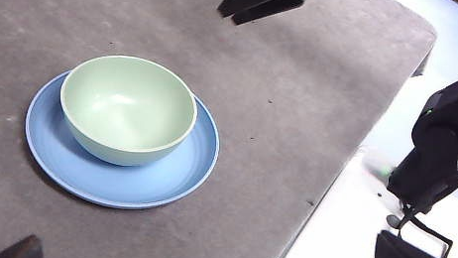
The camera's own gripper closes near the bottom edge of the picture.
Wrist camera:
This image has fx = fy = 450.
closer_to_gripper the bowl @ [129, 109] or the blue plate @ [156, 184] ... The blue plate
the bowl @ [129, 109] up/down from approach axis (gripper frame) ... Down: 0.078 m
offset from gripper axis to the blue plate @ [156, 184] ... Left: 0.057 m / down: 0.136 m
